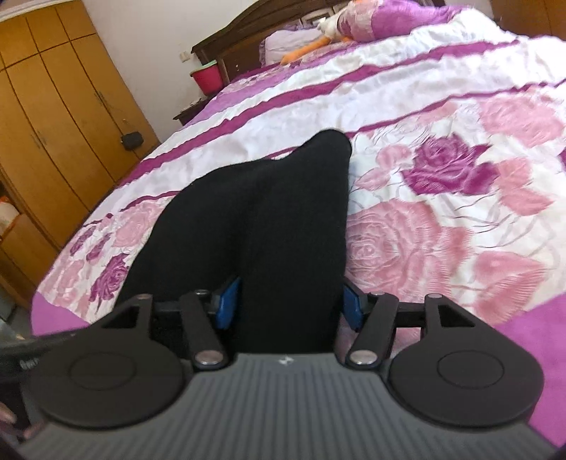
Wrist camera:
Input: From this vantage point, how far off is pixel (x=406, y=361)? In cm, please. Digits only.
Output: 5.1
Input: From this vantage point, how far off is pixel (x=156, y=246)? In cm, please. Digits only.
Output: 20.5
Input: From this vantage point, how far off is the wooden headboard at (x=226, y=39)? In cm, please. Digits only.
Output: 177.2
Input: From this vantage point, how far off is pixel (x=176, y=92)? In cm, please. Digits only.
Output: 219.4
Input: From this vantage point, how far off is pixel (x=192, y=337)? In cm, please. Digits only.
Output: 6.4
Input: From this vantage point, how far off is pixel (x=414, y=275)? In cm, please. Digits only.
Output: 14.7
